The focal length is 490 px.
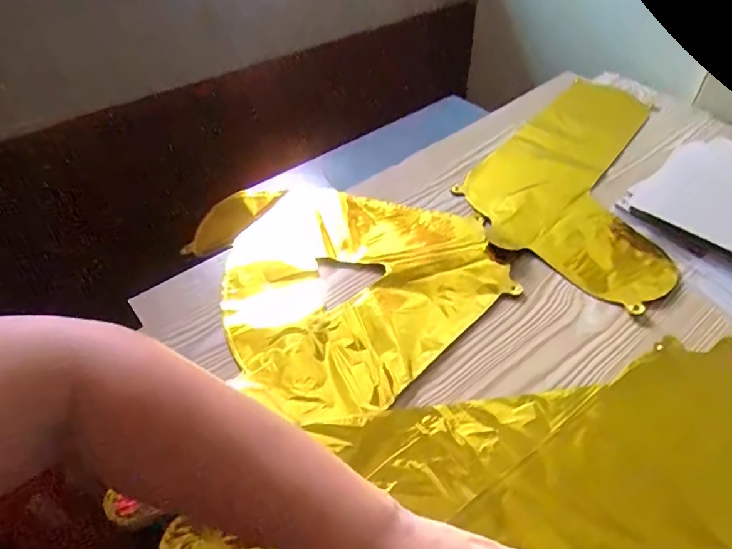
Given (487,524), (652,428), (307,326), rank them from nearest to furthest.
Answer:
1. (487,524)
2. (652,428)
3. (307,326)

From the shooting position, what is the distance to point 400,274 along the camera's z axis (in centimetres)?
48.2

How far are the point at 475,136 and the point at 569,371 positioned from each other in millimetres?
369

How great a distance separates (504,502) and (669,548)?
4.10 inches

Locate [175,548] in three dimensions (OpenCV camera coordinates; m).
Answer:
(-0.124, 0.179, 0.319)

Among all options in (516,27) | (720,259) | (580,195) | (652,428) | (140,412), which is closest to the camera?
(140,412)

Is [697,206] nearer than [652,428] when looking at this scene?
No

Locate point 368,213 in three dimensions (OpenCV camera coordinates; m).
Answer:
(0.002, -0.069, 0.554)

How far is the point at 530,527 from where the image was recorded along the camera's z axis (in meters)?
0.330

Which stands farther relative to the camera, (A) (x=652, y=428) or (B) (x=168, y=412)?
(A) (x=652, y=428)

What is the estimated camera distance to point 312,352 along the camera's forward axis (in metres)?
0.425

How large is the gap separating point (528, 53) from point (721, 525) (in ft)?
2.710

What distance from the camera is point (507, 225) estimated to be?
1.763 feet

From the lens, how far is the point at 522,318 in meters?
0.456

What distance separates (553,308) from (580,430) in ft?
0.413

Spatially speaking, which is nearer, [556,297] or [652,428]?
[652,428]

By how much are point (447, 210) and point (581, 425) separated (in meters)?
0.284

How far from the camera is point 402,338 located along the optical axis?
1.416 ft

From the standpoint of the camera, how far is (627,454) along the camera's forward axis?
0.358 meters

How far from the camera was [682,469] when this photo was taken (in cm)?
35.1

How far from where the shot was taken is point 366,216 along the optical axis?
553 mm

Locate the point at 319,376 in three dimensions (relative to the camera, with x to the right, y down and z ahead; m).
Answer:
(-0.039, 0.085, 0.407)

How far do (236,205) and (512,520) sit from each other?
444 millimetres
